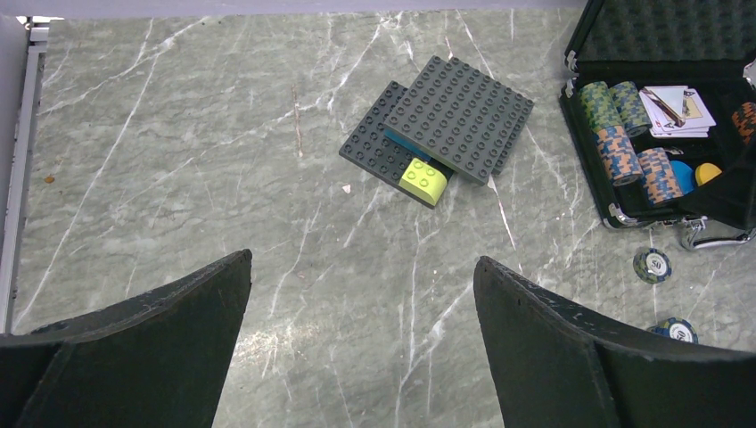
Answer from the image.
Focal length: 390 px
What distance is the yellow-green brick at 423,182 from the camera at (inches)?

The camera is 16.8 in from the yellow-green brick at 423,182.

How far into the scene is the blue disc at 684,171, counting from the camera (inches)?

Around 19.9 in.

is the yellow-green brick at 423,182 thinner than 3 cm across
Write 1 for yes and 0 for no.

0

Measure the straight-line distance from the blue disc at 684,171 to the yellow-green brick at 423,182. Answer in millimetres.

It comes to 365 mm.

